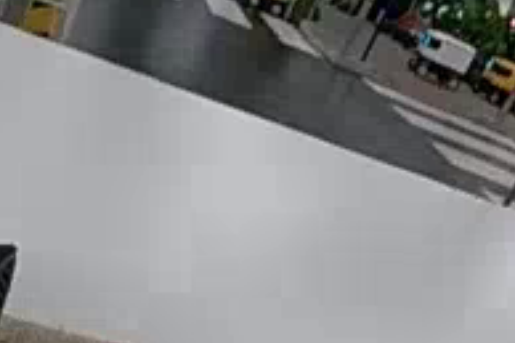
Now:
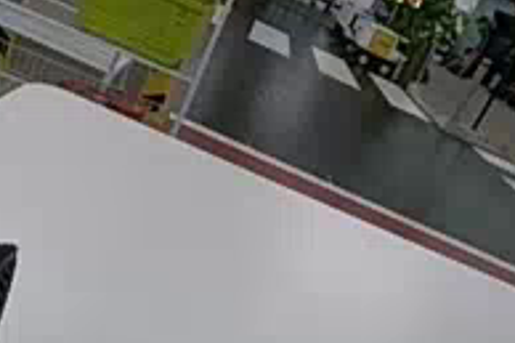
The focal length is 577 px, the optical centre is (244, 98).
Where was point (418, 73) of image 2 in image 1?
[308, 11]
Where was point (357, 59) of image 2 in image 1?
[248, 0]
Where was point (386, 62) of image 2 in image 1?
[277, 2]
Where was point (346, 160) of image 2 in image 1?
[241, 96]
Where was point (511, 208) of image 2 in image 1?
[396, 132]
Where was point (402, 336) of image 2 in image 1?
[273, 197]
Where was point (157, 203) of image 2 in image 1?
[11, 86]
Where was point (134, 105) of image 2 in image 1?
hidden
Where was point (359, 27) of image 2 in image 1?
out of view
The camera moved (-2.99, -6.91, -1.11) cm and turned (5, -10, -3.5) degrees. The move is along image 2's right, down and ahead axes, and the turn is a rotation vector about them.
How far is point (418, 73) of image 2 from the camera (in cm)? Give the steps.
Match in image 1: (308, 11)
Lens distortion: small
Corrected for the turn = (308, 11) rotated by (-5, 10, 3.5) degrees = (416, 67)
Disparity in y = 67 - 73 = -6 px, too small to triangulate
Depth by eye ≈ 674.5 cm
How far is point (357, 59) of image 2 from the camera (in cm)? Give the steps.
Match in image 1: (248, 0)
Lens distortion: small
Corrected for the turn = (248, 0) rotated by (-5, 10, 3.5) degrees = (354, 54)
Disparity in y = 54 - 59 = -5 px, too small to triangulate
Depth by eye ≈ 691.4 cm
